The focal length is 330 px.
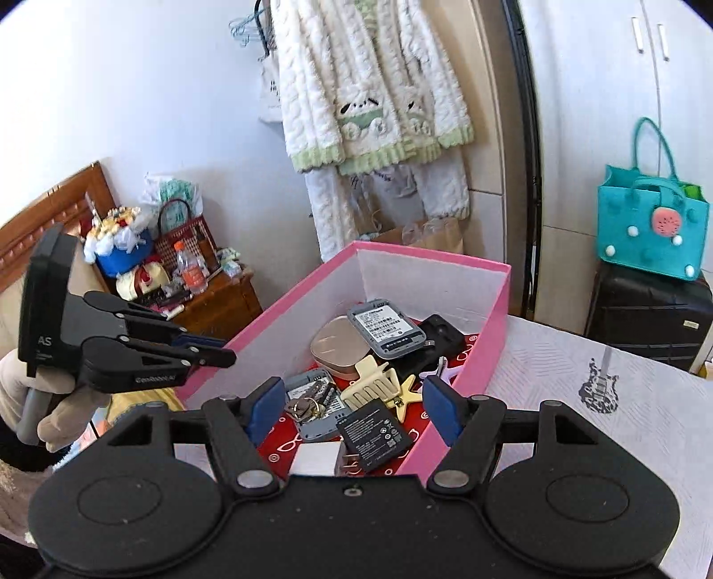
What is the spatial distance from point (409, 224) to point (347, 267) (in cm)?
78.8

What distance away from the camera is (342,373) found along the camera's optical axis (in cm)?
36.7

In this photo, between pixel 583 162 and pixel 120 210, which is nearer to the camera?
pixel 583 162

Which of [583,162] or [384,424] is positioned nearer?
[384,424]

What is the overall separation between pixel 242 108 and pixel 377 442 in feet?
4.420

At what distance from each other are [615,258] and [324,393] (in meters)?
0.745

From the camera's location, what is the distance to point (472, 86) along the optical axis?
84.9 centimetres

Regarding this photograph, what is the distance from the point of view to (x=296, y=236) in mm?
1517

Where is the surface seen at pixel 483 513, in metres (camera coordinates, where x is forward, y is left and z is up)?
(0.047, -0.023, -0.036)

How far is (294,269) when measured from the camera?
5.185 feet

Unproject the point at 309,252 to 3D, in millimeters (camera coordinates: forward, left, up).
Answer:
(1591, 211, 269)

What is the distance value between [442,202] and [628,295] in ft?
2.321

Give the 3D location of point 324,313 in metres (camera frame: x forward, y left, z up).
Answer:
(0.411, 0.034, -0.006)

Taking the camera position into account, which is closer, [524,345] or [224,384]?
[224,384]

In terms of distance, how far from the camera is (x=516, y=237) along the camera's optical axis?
45.58 inches

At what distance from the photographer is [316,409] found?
330 mm

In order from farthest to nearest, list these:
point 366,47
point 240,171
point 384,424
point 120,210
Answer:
point 240,171, point 120,210, point 366,47, point 384,424

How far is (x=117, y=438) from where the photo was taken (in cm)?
6.2

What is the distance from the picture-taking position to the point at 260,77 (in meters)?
1.093

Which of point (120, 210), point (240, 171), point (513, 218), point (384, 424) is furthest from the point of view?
point (240, 171)

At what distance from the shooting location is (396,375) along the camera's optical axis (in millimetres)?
325

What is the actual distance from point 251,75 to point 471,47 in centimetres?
86.2

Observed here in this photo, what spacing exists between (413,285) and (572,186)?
707 millimetres
